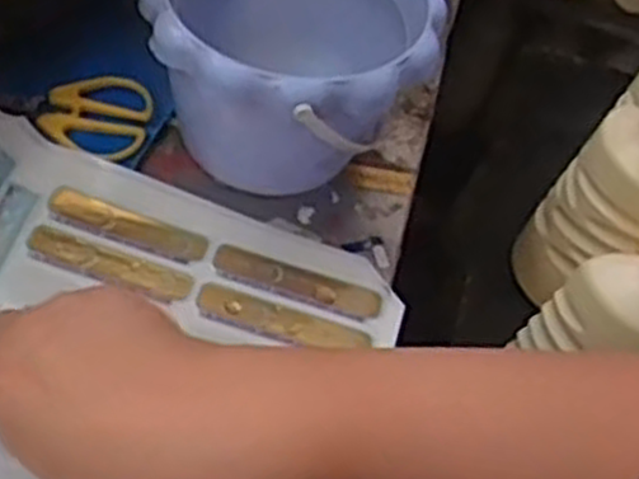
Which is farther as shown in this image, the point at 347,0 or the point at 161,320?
the point at 347,0

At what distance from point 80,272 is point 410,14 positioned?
0.231 m

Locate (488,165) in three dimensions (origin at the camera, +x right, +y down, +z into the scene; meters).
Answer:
(0.194, -0.087, 1.182)

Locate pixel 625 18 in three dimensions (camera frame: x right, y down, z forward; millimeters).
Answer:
(368, -270, 1259)

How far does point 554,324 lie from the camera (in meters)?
0.741

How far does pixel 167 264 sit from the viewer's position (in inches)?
20.86

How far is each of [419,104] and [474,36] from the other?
699mm

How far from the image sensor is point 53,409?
37.4cm

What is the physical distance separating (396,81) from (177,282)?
0.157 metres

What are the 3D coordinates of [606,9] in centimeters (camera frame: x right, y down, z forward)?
(34.6, -28.2, 125.9)

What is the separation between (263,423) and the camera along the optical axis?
375 mm

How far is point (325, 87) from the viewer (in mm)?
476

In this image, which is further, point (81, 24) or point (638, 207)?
point (638, 207)

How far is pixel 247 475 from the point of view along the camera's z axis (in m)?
0.376

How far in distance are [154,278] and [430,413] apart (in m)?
0.201

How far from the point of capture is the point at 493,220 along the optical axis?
3.965 feet

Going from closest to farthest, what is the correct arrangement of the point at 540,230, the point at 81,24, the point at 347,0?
the point at 347,0 → the point at 81,24 → the point at 540,230

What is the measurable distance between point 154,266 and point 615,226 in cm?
42.7

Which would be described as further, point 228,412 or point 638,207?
point 638,207

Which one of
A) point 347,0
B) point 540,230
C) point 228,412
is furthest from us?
point 540,230

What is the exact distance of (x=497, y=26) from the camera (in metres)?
1.310

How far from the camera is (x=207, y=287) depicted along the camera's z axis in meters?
0.527

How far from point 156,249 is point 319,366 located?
18.6 centimetres
